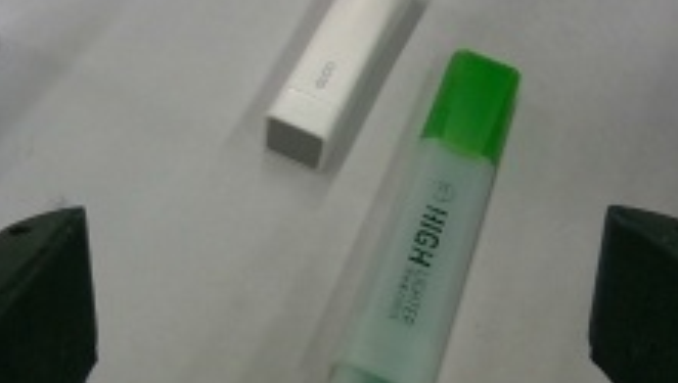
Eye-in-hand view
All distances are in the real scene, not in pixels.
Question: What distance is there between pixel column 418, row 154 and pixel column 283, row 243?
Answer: 0.048 m.

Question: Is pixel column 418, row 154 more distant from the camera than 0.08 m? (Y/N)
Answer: Y.

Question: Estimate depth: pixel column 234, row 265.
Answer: 0.184 m.

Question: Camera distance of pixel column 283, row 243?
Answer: 0.190 m.

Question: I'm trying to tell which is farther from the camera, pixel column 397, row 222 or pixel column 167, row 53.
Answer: Pixel column 167, row 53.

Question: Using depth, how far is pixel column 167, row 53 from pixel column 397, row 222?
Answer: 0.097 m.

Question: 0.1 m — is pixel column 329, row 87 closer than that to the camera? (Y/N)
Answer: N.

